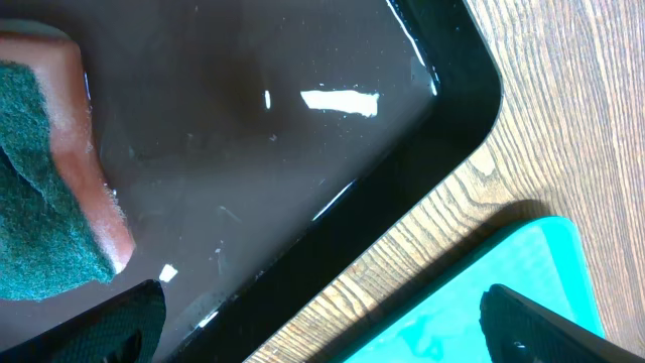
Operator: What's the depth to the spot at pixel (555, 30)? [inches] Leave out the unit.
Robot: 7.3
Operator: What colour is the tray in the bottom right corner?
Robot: Bright turquoise
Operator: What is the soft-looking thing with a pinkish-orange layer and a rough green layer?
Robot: It's a sponge with a green scouring side.
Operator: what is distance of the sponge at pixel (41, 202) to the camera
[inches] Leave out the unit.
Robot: 4.6
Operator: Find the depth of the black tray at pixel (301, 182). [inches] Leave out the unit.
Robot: 6.8
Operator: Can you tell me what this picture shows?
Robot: A wet black tray holding a green and orange sponge sits on a wood-grain surface beside a turquoise container, with dark gripper fingers reaching in from the bottom edge.
